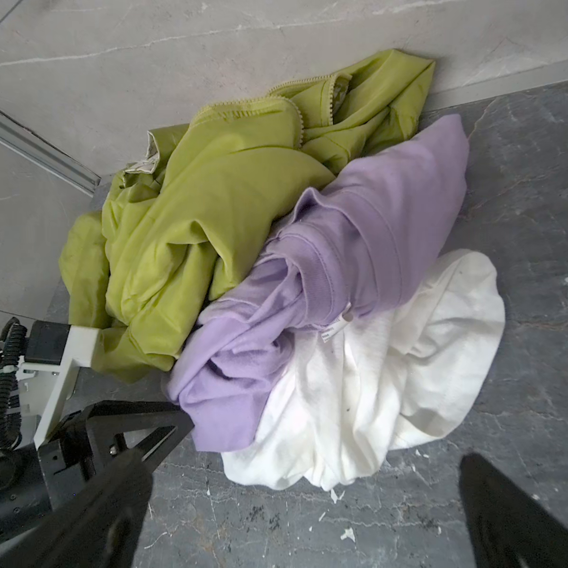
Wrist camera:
If a spotlight crossed the photo starting at the right edge, would it light the olive-green garment at (194, 204) after or before lighting the centre?
after
If you covered the left half of this photo with your hand, would most of the white garment at (377, 391) still be visible?
yes
